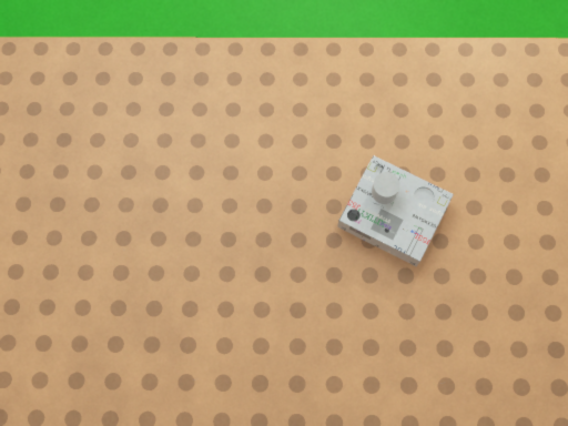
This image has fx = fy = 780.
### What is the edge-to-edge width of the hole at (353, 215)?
approx. 0.6in

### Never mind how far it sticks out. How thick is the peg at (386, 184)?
approx. 1.2in

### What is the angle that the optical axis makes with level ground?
approx. 74 degrees

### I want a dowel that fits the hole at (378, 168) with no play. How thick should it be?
approx. 0.5in

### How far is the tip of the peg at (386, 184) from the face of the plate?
approx. 1.2in

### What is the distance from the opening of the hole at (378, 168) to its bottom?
approx. 0.2in

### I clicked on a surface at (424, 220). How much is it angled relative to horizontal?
approx. 0 degrees

